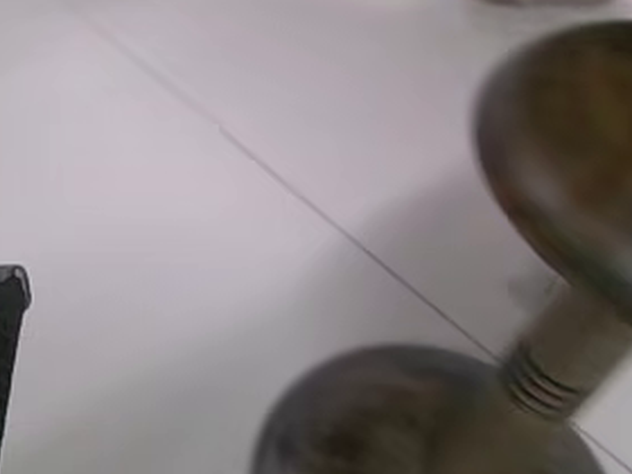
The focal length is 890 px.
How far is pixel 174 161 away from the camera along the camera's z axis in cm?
38.5

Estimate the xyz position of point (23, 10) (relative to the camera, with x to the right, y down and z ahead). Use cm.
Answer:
(-14.7, -11.5, 43.4)

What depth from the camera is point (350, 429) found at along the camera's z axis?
0.284 m

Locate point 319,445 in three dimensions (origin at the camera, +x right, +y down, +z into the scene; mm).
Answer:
(1, 64, 278)

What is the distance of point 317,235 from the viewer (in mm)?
372

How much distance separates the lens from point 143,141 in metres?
0.389

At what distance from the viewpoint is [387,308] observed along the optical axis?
1.144 ft

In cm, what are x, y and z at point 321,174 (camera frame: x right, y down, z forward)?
(0.2, -2.8, 40.2)

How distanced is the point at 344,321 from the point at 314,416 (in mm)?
58

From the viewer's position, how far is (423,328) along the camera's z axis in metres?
0.345

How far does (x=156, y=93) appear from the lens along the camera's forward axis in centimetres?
41.6

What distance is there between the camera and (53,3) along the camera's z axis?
0.445m

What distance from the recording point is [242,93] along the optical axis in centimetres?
43.3
